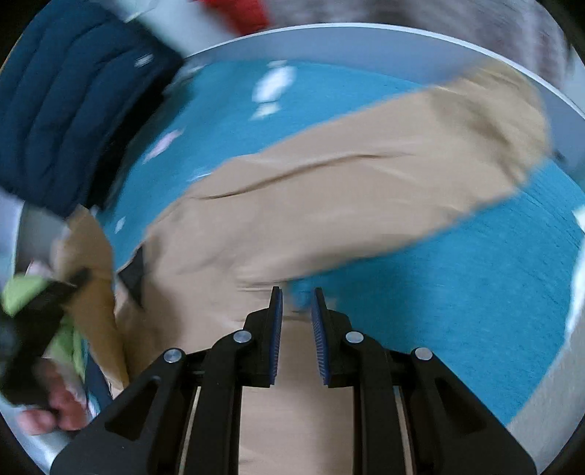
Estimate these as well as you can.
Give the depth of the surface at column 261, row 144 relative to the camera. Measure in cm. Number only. 33.1
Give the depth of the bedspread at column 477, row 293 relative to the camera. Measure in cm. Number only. 15.3
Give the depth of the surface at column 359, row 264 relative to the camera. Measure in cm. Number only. 21.1
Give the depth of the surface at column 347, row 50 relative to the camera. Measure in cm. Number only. 23.8
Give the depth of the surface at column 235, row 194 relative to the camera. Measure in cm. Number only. 27.4
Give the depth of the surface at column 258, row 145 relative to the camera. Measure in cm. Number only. 33.3
